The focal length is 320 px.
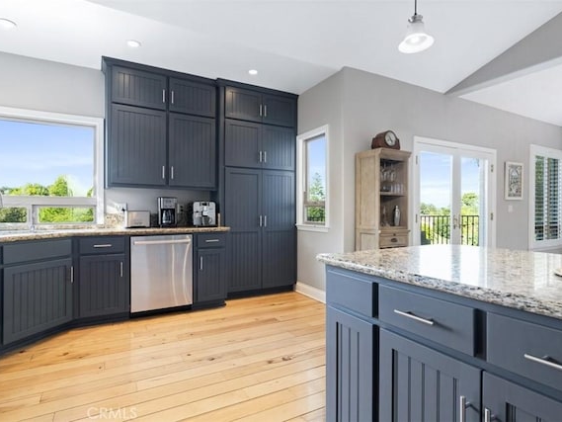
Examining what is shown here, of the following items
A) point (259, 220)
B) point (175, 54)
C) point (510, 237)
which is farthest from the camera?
point (510, 237)

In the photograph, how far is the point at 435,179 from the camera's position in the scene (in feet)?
14.7

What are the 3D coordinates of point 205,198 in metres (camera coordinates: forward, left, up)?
(4.24, 1.00, 0.17)

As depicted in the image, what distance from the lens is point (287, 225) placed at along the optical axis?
4461 mm

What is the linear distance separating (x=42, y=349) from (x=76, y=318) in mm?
442

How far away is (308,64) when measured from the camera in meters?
3.61

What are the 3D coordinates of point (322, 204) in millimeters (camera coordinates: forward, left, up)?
(4168, -533, 89)

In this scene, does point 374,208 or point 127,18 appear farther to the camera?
point 374,208

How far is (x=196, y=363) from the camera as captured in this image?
94.0 inches

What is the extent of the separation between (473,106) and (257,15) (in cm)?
370

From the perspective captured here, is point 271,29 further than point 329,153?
No

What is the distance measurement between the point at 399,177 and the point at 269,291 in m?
2.21

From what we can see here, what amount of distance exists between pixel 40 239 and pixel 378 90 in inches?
152

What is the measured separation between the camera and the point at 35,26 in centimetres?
285

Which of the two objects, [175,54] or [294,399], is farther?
[175,54]

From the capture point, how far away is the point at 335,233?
3.81m

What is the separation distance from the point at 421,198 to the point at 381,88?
151cm

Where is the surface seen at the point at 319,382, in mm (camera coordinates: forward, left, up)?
(2150, -255, -1143)

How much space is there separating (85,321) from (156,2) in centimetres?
298

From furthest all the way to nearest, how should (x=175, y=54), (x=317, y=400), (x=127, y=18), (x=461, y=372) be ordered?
(x=175, y=54)
(x=127, y=18)
(x=317, y=400)
(x=461, y=372)

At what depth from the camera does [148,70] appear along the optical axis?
11.8 ft

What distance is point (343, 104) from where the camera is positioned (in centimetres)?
370

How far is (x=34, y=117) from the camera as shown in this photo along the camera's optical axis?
11.1 ft
